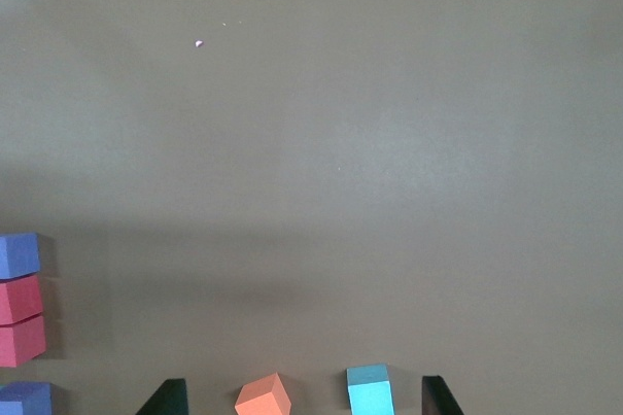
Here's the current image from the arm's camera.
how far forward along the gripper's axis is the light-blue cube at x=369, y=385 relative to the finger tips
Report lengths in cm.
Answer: 38.9 centimetres.
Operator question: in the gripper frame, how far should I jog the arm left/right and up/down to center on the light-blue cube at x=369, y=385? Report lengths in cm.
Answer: You'd move 6.8 centimetres right and 20.1 centimetres down.
